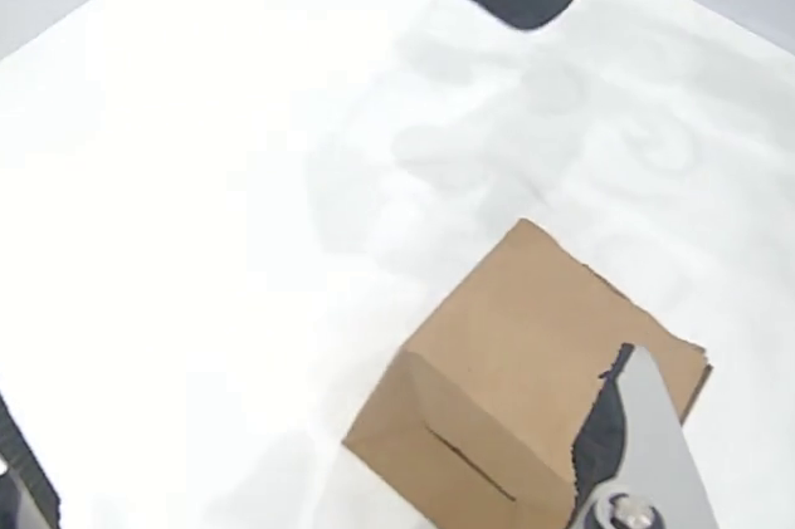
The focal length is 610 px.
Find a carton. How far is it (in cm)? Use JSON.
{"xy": [536, 414], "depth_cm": 17.5}
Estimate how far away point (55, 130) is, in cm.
30.4
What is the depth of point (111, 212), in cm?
28.4
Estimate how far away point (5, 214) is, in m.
0.272
